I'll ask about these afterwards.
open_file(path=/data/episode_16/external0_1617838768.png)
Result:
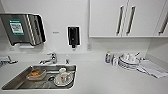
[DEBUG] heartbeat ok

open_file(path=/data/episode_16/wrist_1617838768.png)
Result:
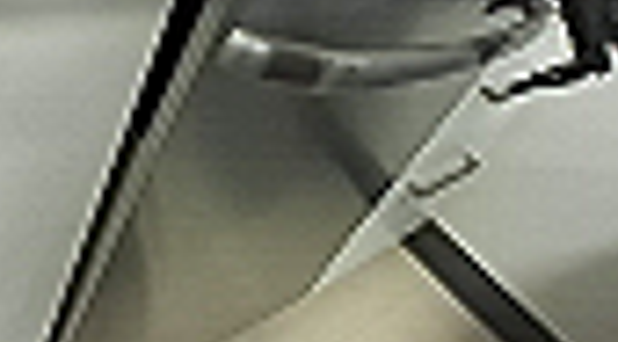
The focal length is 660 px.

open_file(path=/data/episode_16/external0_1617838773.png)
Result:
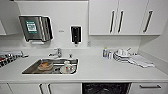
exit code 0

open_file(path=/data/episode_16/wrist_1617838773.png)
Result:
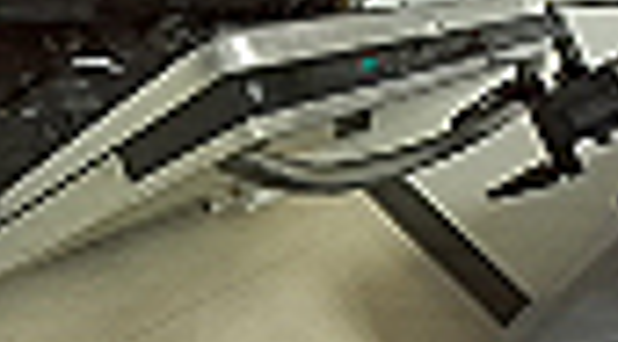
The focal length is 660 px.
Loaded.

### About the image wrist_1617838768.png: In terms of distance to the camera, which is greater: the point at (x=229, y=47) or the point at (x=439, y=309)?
point at (x=439, y=309)

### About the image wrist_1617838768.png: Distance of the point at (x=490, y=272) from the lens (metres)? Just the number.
1.57

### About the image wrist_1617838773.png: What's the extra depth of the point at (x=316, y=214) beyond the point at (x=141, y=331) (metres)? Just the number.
0.47

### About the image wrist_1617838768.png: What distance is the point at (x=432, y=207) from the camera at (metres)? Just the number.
1.60

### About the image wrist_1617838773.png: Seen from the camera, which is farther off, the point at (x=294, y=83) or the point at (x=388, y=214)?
point at (x=388, y=214)

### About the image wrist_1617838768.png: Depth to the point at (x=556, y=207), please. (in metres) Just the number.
1.43

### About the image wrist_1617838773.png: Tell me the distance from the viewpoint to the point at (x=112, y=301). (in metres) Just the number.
1.20

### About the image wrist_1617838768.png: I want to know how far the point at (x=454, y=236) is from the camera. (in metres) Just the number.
1.60

